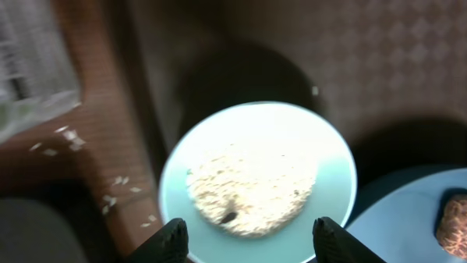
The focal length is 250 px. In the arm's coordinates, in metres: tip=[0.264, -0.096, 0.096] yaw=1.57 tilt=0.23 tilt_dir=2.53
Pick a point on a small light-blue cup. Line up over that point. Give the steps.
Small light-blue cup: pixel (257, 179)
Going straight down, the gripper lands at: (233, 156)
Error right in the image ≈ 0.017 m
Error up in the image ≈ -0.019 m
Image right, in the arm's axes = (cos(yaw), sin(yaw)) = (cos(1.57), sin(1.57)) = (0.001, 1.000)
Image up, in the arm's axes = (-sin(yaw), cos(yaw)) = (-1.000, 0.001)
Move = error right · image right + error up · image up = 0.017 · (0.001, 1.000) + (-0.019) · (-1.000, 0.001) = (0.019, 0.017) m
New position = tip + move = (0.264, -0.096) + (0.019, 0.017) = (0.283, -0.079) m
Distance to move = √(0.019² + 0.017²) = 0.025 m
Lined up before the move (within 0.02 m)? 0.025 ≥ 0.02, so no
